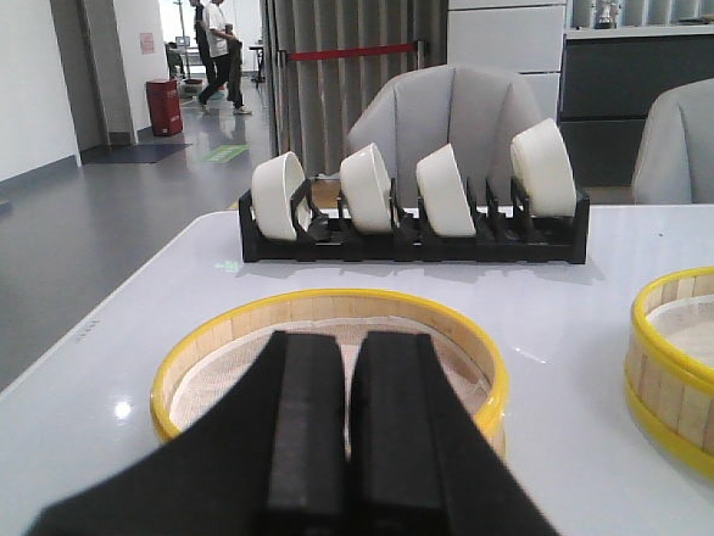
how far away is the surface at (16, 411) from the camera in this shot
Roughly 46.1 cm from the viewpoint.
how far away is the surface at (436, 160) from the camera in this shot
Roughly 69.4 cm from the viewpoint.
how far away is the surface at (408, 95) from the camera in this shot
Roughly 159.3 cm from the viewpoint.
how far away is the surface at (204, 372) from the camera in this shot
Roughly 43.2 cm from the viewpoint.
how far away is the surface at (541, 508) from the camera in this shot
Roughly 35.4 cm from the viewpoint.
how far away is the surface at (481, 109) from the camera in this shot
Roughly 156.0 cm from the viewpoint.
